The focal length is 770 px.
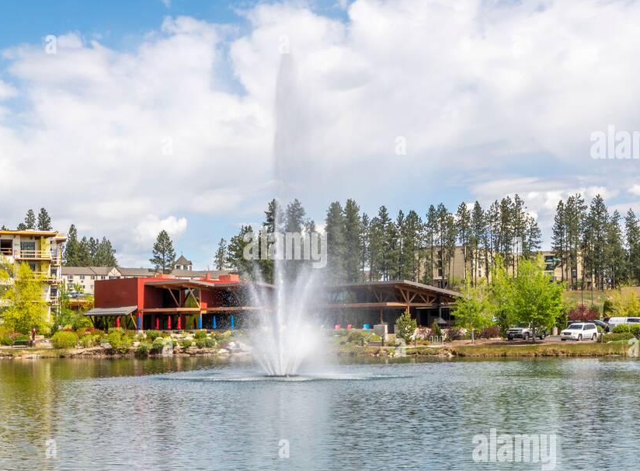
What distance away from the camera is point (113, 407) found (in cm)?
3746

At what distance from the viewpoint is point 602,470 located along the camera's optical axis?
21776 mm

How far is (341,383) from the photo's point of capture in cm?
4933

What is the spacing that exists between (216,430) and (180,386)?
2046cm

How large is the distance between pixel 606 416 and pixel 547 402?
5.45m

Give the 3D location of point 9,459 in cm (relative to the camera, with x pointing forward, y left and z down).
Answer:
(2341, 969, 700)

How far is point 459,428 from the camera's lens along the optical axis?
29.5 meters

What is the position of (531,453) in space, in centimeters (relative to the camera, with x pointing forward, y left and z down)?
(2419, -662, 683)

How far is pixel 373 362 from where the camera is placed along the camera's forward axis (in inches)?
2945

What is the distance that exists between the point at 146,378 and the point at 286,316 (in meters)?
11.4

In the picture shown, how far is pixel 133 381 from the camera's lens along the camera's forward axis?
54.1 m

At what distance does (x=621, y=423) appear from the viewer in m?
30.7

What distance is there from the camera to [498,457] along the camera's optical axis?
23.6m

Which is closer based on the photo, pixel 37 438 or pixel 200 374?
pixel 37 438

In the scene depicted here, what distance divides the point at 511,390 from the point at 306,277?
18877 mm

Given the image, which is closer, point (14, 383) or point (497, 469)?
point (497, 469)

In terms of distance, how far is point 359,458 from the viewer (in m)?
23.8

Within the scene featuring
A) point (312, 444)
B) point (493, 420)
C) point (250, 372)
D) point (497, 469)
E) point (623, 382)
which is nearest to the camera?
point (497, 469)

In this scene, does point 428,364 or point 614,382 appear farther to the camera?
point 428,364

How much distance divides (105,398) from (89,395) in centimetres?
192

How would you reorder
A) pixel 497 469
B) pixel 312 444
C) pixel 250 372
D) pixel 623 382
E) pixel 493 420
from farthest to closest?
pixel 250 372
pixel 623 382
pixel 493 420
pixel 312 444
pixel 497 469

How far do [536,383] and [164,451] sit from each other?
30056 mm

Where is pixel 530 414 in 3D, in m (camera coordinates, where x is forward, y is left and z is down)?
(33.43, -9.09, 7.74)
